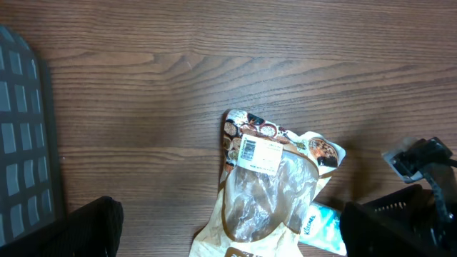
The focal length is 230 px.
How far ahead of your fingertips is the white barcode label near <260, 150>, counting only the way the gripper faces?
[1] 6 inches
[2] 2 inches
[3] 3 inches
[4] 4 inches
[1]
How far ahead of your fingertips is the snack bag near <278, 161>, counting only the way the gripper faces?
[1] 4 inches
[2] 6 inches
[2]
Is the white barcode label near <260, 150> positioned to the left or right of the gripper in this frame?
[1] right
[2] left
[1]
Exercise: find the lateral displacement from the fingertips to the snack bag near <278, 161>.
[1] right: 2 inches
[2] left: 2 inches
[1]
